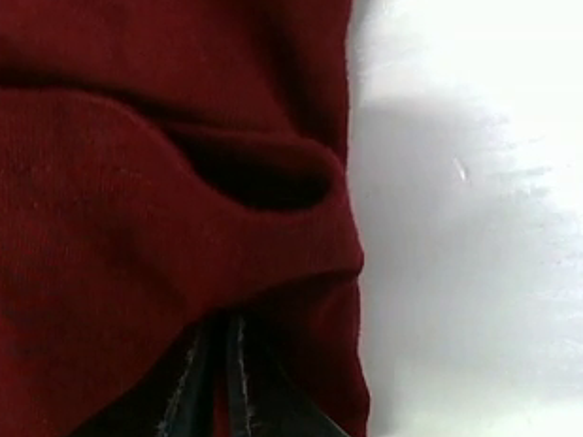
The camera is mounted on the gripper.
### I'm wondering how far point <521, 430> is from point <531, 387>. In cm, please. Tell me briefly.
Approximately 1.0 centimeters.

### How much distance separates the camera from point <51, 330> (cm)? Tell me briefly.
14.5 centimeters or so.

### Could you estimate how far point <527, 226> is from the camera (cm)? Tell me briefly.
The camera is 13.4 centimeters from point <527, 226>.

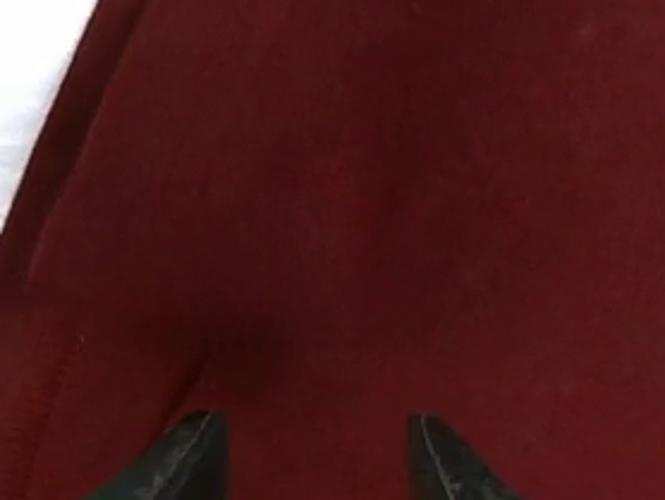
### I'm wondering how far point <527, 496> is from point <118, 75>. In cm, please. Tell me briefly.
Approximately 11.7 centimeters.

### How much distance separates the camera from point <226, 127> (cm)? Tell me briefly.
15.7 centimeters or so.

### Could you estimate how far point <493, 407> is from the camera (cm)? Tell me briefly.
The camera is 18.6 centimeters from point <493, 407>.

